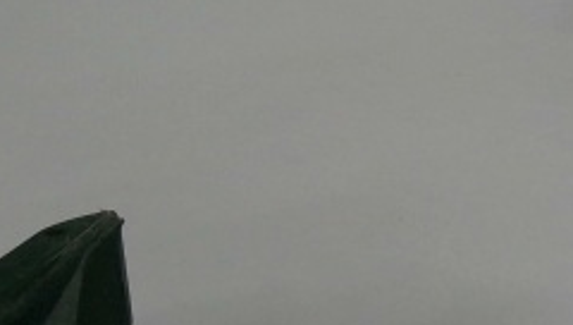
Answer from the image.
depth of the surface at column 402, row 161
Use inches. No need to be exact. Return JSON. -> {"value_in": 8}
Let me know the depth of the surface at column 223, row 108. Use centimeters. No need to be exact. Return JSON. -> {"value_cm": 24}
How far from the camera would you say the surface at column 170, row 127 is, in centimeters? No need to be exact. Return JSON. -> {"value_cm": 23}
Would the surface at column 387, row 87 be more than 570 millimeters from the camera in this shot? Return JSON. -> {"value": false}
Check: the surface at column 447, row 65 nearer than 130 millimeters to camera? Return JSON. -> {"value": false}
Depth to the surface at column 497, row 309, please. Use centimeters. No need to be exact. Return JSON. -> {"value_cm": 16}
